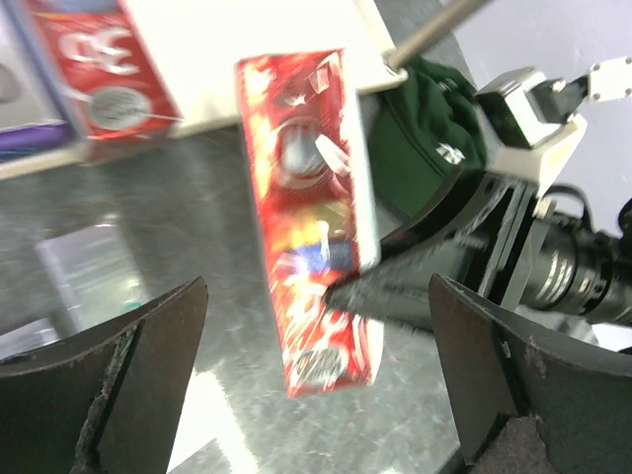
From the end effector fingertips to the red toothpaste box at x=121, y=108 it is 16.4cm.
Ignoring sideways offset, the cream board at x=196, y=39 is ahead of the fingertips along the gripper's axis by 23.2cm.
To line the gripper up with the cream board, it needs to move 9.6cm left.
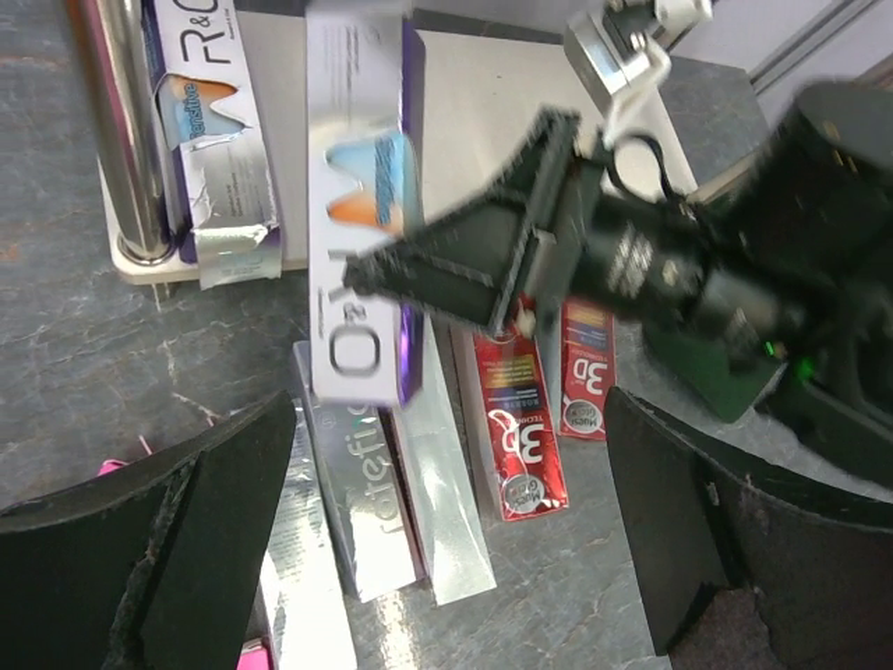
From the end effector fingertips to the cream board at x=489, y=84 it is 39.9cm.
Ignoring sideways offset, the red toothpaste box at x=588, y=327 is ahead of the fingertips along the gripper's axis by 21.7cm.
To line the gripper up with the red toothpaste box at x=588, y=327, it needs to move 11.4cm right.
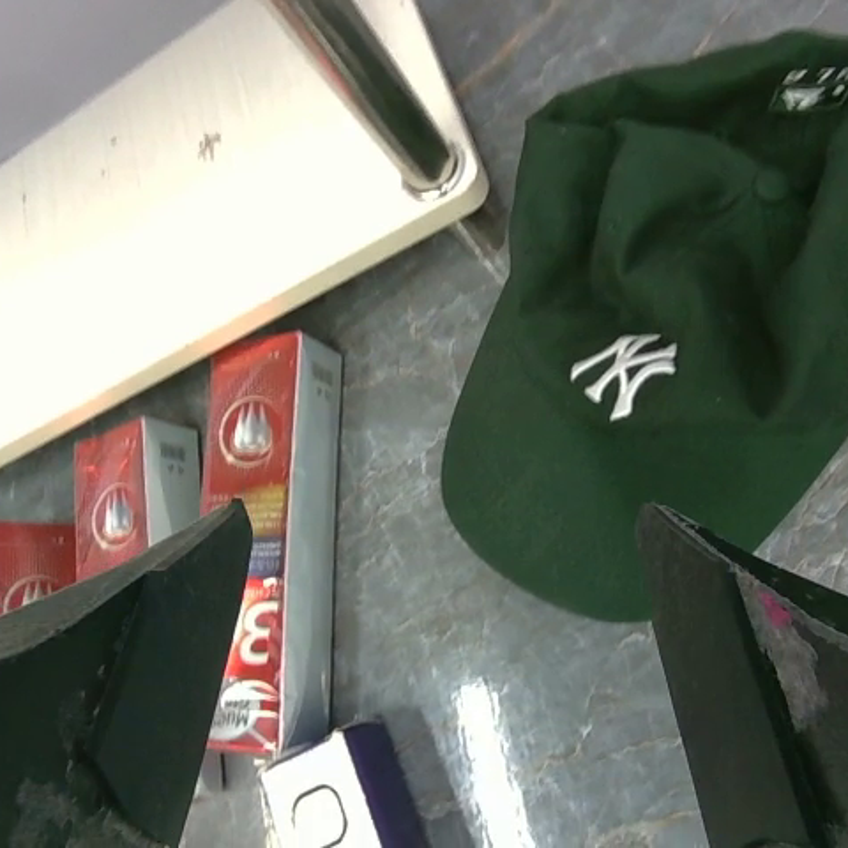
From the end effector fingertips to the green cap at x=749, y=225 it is 19.3cm.
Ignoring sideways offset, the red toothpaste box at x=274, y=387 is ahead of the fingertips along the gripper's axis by 15.5cm.
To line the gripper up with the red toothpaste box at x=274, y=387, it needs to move 8.4cm left.
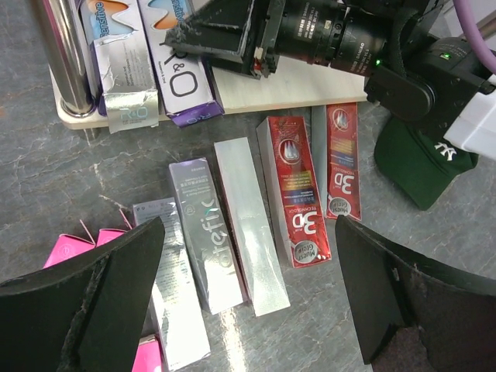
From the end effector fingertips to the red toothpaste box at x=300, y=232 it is 24.1cm.
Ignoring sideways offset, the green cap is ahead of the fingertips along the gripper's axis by 25.5cm.
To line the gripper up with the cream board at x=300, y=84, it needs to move 6.5cm right.
